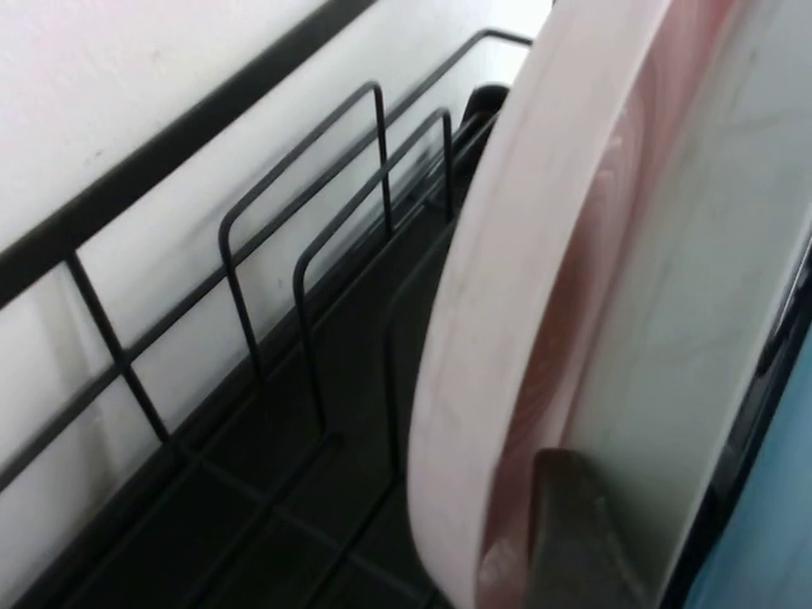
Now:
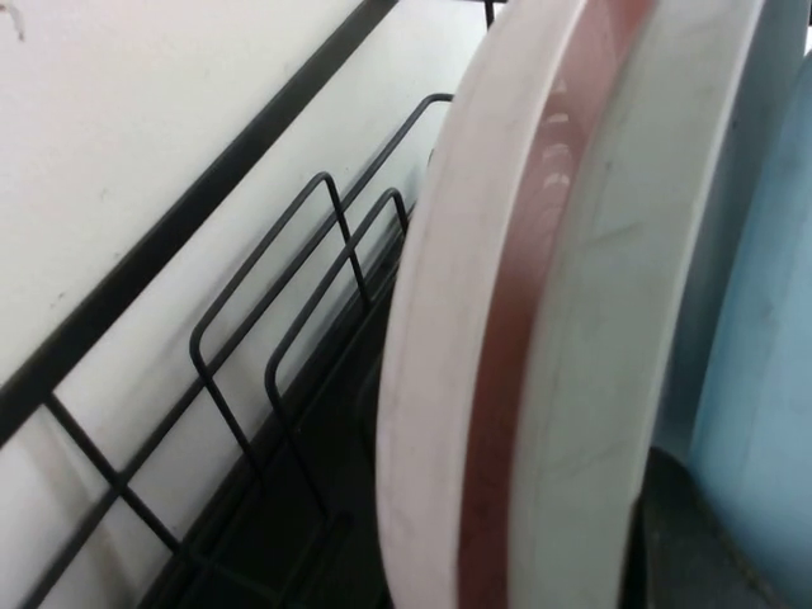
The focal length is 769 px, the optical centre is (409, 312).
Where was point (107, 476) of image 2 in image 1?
[112, 351]
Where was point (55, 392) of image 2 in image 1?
[78, 252]
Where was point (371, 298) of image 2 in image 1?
[393, 226]
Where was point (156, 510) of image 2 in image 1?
[152, 398]
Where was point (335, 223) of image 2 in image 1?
[374, 140]
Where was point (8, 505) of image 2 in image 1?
[11, 360]
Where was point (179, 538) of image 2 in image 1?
[170, 430]
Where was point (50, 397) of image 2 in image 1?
[72, 256]
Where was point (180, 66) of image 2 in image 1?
out of view
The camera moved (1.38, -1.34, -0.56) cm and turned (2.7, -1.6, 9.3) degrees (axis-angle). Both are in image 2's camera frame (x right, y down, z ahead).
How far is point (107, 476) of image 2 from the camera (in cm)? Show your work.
In image 1: (112, 351)
Lens distortion: small
With the camera's turn undone = (112, 351) rotated by (-2.7, 1.6, -9.3) degrees = (148, 432)
Parallax in y = 432 − 476 = -44 px
Pixels from centre = 432 − 312 = 120 px
Depth = (focal length × move down − pixels from centre × move ahead) / parallax = (769 × (-1.34) − 120 × (-0.56)) / (-44) = (-1030.46 − (-67.2)) / (-44) = -963.26 / (-44) = 21.9 cm
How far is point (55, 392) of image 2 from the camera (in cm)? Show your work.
In image 1: (78, 252)
Lens distortion: small
With the camera's turn undone = (78, 252) rotated by (-2.7, 1.6, -9.3) degrees = (101, 340)
Parallax in y = 340 − 392 = -52 px
Pixels from centre = 340 − 312 = 28 px
Depth = (focal length × move down − pixels from centre × move ahead) / parallax = (769 × (-1.34) − 28 × (-0.56)) / (-52) = (-1030.46 − (-15.68)) / (-52) = -1014.78 / (-52) = 19.5 cm
